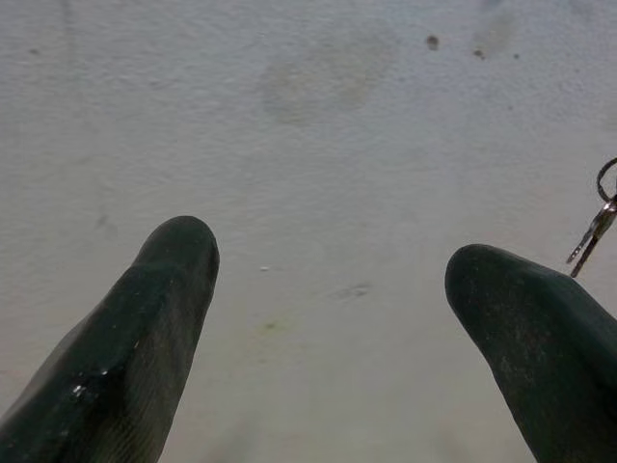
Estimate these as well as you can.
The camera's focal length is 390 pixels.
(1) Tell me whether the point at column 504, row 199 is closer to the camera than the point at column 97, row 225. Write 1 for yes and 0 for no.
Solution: 0
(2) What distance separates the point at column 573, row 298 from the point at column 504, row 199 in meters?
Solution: About 0.241 meters
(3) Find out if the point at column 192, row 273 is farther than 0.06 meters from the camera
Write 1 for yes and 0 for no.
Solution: 1
